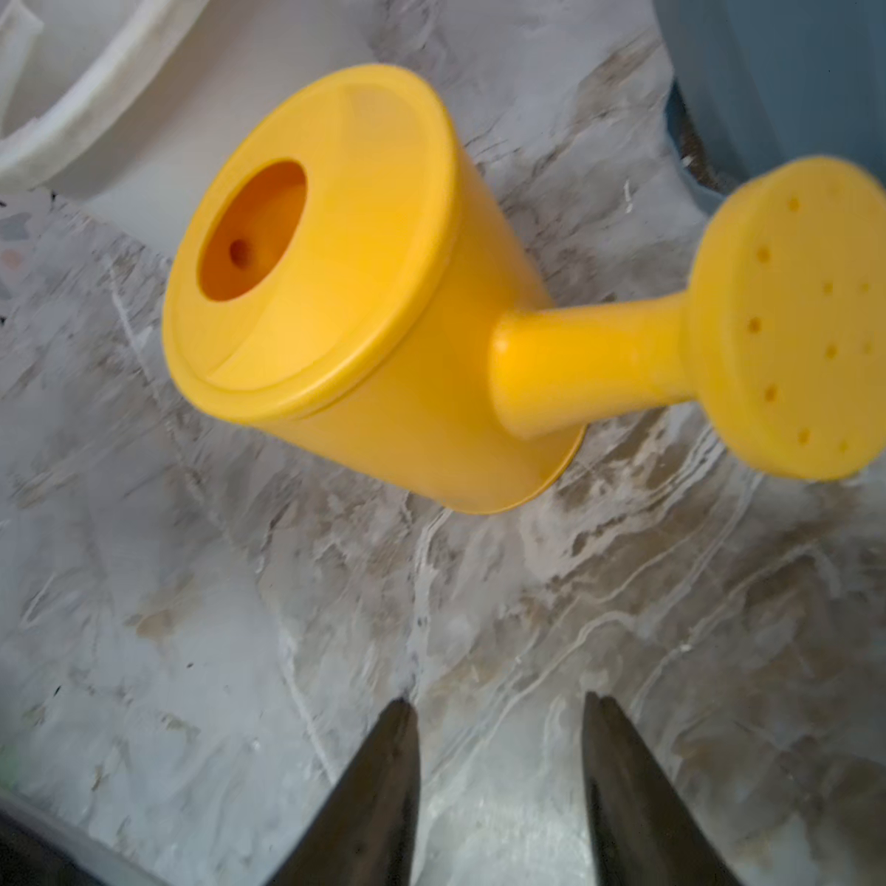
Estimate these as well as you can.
The alignment correction needed for the yellow watering can in the gripper's frame is 3.0 centimetres to the left and 6.0 centimetres up.
